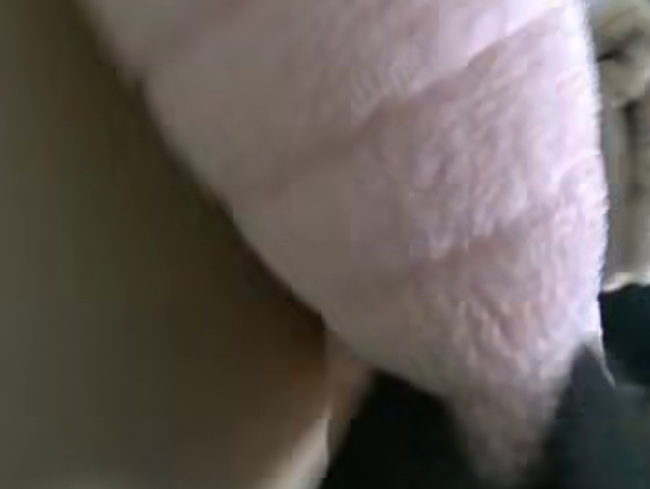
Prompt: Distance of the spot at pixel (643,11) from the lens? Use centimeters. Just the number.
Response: 32.6

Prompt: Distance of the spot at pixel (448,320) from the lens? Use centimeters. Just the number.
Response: 6.0

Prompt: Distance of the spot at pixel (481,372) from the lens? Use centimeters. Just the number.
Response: 6.1

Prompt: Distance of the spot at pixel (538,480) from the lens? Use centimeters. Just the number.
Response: 6.1

